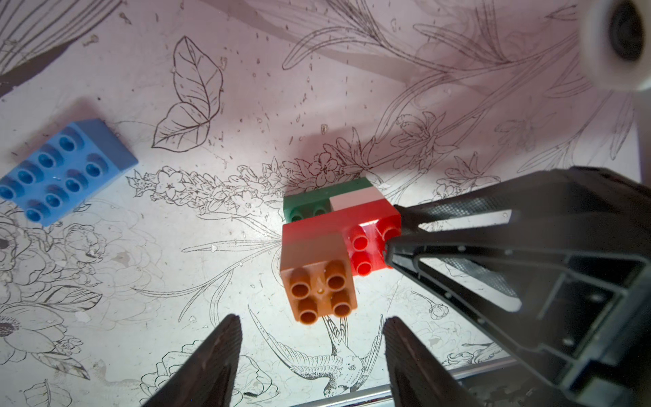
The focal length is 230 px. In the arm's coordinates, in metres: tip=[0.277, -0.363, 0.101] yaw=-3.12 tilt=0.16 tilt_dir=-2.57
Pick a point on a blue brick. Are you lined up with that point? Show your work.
Blue brick: pixel (66, 169)
Spot straight below the gripper: (313, 312)
Error right in the picture ≈ -0.132 m
Error up in the picture ≈ 0.050 m
Picture right, in the arm's axes = (cos(yaw), sin(yaw)) = (cos(-3.12), sin(-3.12)) = (-1.000, -0.022)
Picture up, in the arm's axes = (-sin(yaw), cos(yaw)) = (0.022, -1.000)
Move = error right × picture right + error up × picture up = -0.132 × (-1.000, -0.022) + 0.050 × (0.022, -1.000) = (0.133, -0.047) m
Target = tip + move = (0.277, -0.363) + (0.133, -0.047) = (0.410, -0.410) m
Distance to move = √(0.133² + (-0.047)²) = 0.141 m
Lined up (within 0.02 m)? 0.141 ≥ 0.02, so no
